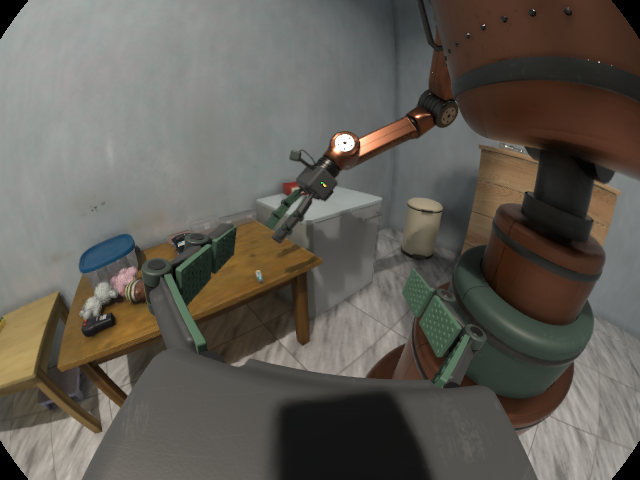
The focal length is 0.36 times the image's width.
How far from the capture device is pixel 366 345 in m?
0.844

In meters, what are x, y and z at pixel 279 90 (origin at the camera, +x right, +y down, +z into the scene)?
(-0.191, -0.707, 0.905)

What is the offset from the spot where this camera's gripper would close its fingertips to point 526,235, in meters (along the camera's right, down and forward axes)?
(0.243, -0.022, 0.023)

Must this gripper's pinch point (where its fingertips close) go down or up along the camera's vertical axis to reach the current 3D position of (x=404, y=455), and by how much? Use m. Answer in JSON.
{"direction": "down", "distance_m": 0.023}

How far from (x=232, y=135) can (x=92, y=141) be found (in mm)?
596

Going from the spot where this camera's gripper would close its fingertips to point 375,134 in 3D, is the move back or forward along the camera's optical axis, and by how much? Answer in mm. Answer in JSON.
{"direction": "forward", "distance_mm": 409}

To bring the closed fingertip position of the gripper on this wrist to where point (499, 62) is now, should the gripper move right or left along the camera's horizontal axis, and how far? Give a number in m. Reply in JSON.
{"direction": "right", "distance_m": 0.157}

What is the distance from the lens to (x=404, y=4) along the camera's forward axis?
101.0 cm

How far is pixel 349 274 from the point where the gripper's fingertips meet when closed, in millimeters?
902

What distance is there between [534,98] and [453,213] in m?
1.565

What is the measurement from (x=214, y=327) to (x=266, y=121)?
3.195 ft

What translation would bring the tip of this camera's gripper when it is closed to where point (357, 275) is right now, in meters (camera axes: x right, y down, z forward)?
(0.181, 0.158, 0.932)

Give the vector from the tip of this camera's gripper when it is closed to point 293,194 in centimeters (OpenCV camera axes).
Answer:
(-7.2, -13.5, 41.3)

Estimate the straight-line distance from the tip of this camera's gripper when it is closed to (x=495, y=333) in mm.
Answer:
237

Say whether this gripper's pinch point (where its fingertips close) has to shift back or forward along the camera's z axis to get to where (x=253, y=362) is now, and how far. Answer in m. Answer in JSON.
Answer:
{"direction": "back", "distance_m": 0.122}

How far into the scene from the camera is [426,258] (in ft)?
4.710

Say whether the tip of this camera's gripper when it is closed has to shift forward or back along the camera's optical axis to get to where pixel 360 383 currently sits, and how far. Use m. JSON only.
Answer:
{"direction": "back", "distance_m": 0.121}

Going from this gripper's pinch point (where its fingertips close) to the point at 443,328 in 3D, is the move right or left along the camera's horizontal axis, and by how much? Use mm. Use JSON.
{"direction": "right", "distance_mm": 69}

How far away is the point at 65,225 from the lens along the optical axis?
0.467 m

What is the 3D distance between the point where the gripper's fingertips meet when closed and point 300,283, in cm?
56.4
